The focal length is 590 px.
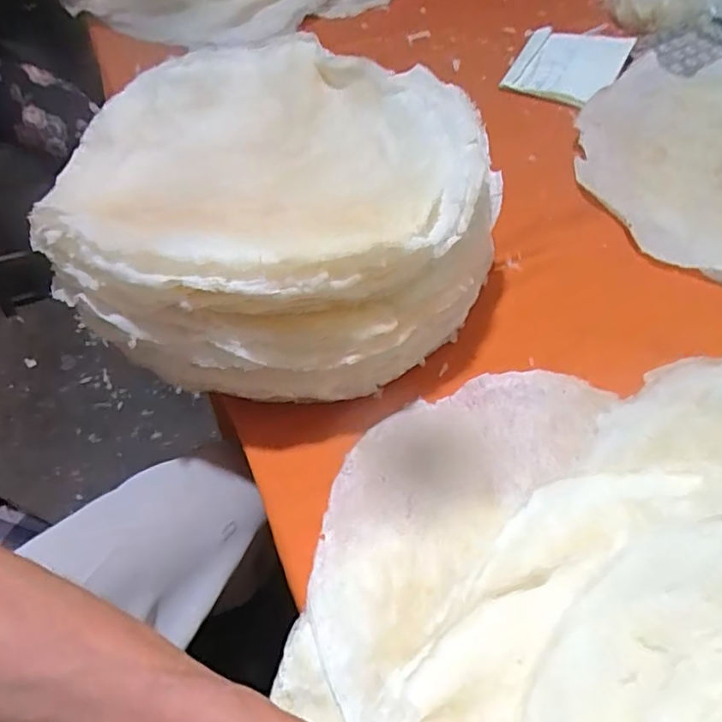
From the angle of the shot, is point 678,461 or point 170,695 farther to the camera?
point 678,461

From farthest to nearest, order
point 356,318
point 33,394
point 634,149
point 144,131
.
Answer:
1. point 33,394
2. point 634,149
3. point 144,131
4. point 356,318

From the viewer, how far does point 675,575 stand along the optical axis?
0.37 m

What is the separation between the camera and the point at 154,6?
2.845 ft

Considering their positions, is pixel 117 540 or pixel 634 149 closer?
pixel 117 540

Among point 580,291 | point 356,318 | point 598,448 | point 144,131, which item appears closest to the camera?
point 356,318

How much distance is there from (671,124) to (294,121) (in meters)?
0.40

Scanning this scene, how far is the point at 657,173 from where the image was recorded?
0.67 m

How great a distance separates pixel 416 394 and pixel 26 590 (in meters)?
0.36

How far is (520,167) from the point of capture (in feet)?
2.34

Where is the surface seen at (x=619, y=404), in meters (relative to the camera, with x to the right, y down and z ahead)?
(0.200, 0.035, 0.504)

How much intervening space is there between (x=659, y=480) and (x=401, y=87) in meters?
0.38

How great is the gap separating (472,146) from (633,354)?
9.91 inches

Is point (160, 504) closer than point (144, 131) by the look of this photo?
Yes

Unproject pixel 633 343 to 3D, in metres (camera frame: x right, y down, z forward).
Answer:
(0.243, -0.015, 0.585)

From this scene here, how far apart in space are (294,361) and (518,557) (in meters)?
0.20

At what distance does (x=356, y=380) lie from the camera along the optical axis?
0.49 meters

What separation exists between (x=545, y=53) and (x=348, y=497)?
0.72 meters

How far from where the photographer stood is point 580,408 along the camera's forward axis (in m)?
0.51

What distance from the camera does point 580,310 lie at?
1.951 feet

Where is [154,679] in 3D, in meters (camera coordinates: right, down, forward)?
(-0.082, 0.125, 0.218)

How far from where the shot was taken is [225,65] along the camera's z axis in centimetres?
56.9

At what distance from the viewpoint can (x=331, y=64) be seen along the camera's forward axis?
544 millimetres
